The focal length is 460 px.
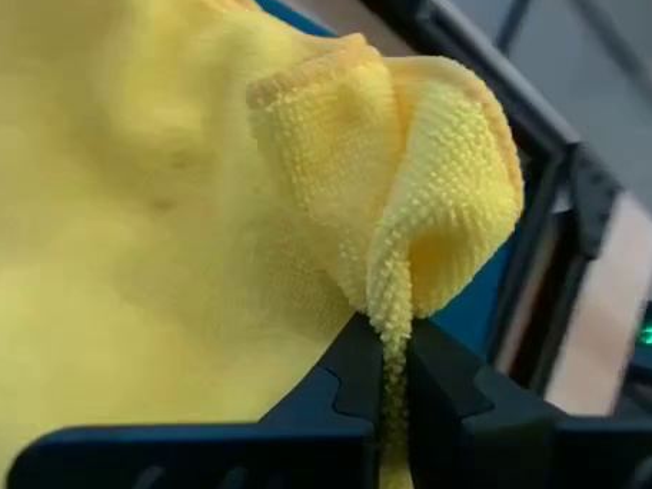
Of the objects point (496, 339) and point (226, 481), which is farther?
point (496, 339)

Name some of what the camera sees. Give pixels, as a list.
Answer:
- yellow towel [412, 280]

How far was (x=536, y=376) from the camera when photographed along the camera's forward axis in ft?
1.019

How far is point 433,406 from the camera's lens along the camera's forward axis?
69 mm

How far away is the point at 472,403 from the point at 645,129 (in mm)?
2100

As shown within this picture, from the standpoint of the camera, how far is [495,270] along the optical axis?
0.297 meters

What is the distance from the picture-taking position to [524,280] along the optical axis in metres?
0.304

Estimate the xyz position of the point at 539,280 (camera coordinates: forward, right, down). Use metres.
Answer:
(0.318, 0.149, 0.025)

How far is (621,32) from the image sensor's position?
5.364ft

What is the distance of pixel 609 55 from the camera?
160.5 centimetres

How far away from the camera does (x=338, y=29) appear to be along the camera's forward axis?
244 millimetres

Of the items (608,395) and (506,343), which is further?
(608,395)

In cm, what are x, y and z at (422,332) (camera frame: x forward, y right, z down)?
(8.8, 1.9, 1.7)

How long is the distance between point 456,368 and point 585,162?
0.298m

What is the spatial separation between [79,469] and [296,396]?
32mm

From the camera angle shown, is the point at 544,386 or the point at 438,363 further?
the point at 544,386

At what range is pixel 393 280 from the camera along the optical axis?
9.0cm

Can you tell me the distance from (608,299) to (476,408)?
371 millimetres
